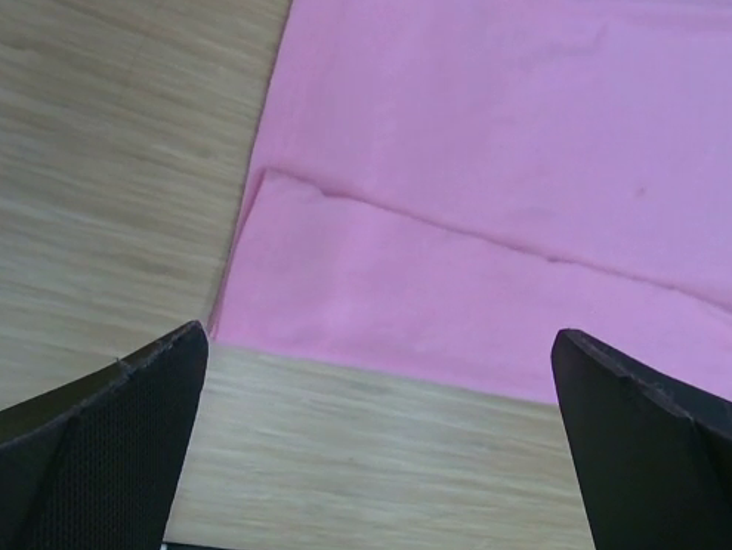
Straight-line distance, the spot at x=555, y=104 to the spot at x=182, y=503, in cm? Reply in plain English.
The distance from the spot at x=555, y=104 to the spot at x=182, y=503 is 33.8 cm.

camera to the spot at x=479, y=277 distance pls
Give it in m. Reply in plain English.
The depth of the spot at x=479, y=277 is 0.373 m.

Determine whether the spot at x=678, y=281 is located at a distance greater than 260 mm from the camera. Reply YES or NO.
YES

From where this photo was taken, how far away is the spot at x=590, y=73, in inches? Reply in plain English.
Measured from the camera, the spot at x=590, y=73 is 14.8 in away.

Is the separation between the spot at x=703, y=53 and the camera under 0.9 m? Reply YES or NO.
YES

